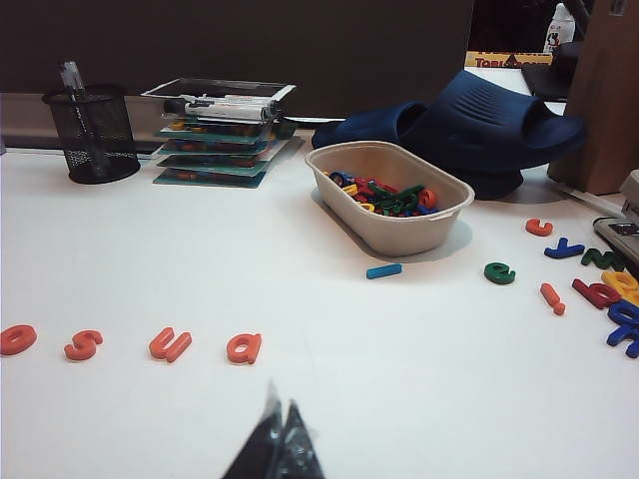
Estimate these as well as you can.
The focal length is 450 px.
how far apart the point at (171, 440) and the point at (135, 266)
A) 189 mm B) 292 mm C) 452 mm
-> A)
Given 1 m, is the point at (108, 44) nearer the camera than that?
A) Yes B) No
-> A)
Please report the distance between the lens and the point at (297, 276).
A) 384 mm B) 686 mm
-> A)
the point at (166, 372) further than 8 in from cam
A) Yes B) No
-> A)
